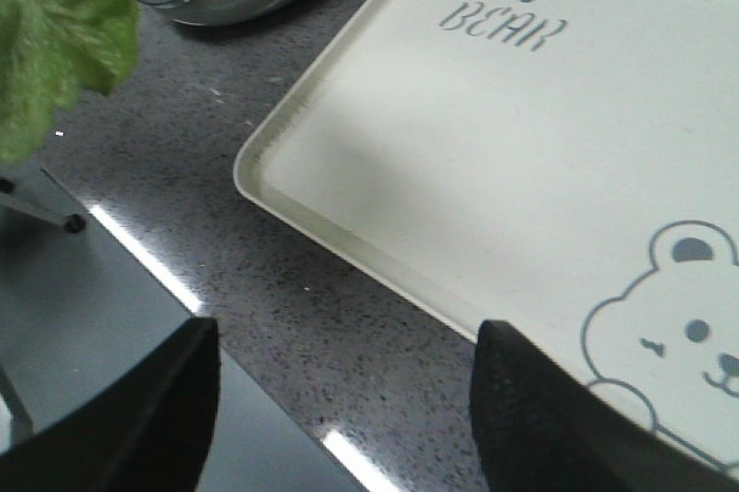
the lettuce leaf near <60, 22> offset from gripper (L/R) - 10.1 cm left.
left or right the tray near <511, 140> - Right.
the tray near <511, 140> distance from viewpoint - 35.7 cm.
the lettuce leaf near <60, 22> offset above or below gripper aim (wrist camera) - 5.7 cm up.
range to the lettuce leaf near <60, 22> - 21.4 cm.
